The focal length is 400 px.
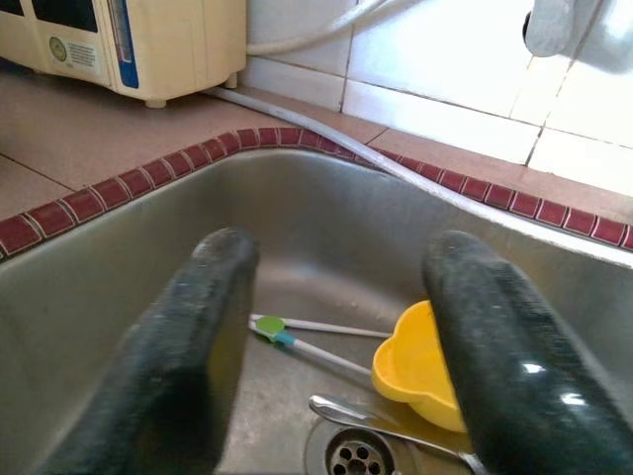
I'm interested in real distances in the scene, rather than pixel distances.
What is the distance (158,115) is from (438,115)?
26.5 centimetres

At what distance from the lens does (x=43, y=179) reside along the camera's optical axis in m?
0.251

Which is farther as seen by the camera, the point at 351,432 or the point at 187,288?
the point at 351,432

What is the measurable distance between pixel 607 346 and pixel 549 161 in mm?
162

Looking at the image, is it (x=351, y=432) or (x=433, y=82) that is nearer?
(x=351, y=432)

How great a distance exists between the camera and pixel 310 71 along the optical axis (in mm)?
423

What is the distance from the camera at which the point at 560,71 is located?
0.322 metres

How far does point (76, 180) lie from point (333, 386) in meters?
0.248

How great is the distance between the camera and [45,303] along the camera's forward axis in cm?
22.6

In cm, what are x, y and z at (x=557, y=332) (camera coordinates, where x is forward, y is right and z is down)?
(6.1, 3.8, 1.6)

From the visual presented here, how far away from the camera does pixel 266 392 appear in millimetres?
321

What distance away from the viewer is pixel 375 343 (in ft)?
1.187

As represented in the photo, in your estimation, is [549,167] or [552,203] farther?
[549,167]

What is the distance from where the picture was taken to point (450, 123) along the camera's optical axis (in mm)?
380

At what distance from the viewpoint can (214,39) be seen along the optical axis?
0.364 m

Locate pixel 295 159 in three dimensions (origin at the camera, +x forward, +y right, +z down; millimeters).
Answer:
(362, -20, -66)

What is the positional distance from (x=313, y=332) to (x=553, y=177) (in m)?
0.261
